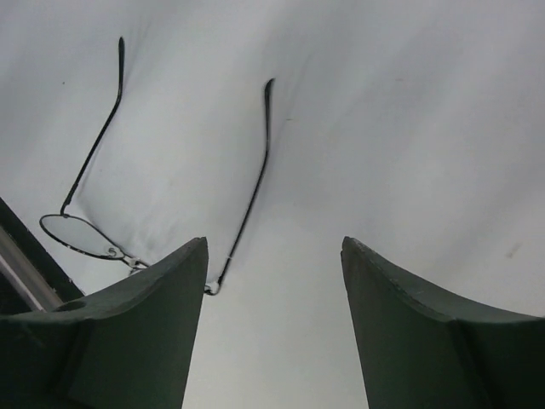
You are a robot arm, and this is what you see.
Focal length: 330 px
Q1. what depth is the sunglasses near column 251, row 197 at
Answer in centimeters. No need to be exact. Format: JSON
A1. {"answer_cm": 23}

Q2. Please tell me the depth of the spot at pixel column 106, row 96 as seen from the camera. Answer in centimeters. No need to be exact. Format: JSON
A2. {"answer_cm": 27}

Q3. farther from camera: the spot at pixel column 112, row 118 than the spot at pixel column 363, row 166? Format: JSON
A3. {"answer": true}

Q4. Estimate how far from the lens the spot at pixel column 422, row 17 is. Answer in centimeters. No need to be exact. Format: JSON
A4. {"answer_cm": 20}

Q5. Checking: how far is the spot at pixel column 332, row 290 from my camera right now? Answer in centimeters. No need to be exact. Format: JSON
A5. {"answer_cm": 21}

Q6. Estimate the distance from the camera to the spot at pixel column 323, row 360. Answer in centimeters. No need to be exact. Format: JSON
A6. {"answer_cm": 22}

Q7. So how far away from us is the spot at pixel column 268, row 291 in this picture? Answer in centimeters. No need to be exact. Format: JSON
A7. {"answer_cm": 23}

